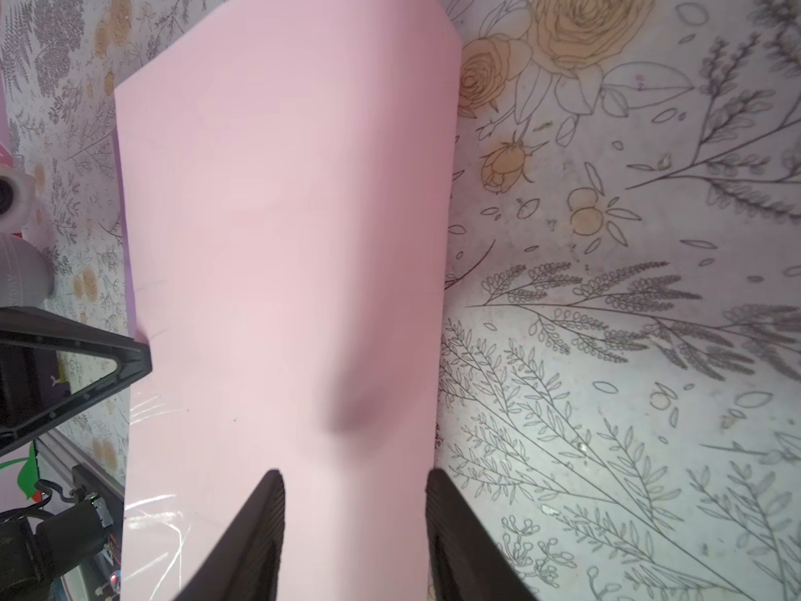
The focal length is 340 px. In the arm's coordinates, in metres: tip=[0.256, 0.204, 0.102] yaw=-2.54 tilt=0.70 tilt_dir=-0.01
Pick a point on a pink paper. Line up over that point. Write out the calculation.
Pink paper: pixel (288, 121)
Going straight down, the gripper lands at: (456, 390)
Error right in the picture ≈ -0.034 m
Error up in the picture ≈ 0.104 m
Picture right, in the arm's axes = (cos(yaw), sin(yaw)) = (cos(-2.54), sin(-2.54)) = (-0.824, -0.566)
Picture up, in the arm's axes = (-sin(yaw), cos(yaw)) = (0.566, -0.824)
Move = error right * picture right + error up * picture up = -0.034 * (-0.824, -0.566) + 0.104 * (0.566, -0.824) = (0.087, -0.066) m
Target = tip + move = (0.256, 0.204) + (0.087, -0.066) = (0.343, 0.138) m
Distance to move = sqrt(0.087^2 + (-0.066)^2) = 0.109 m
Lined up before the move (within 0.02 m)? 0.109 >= 0.02, so no
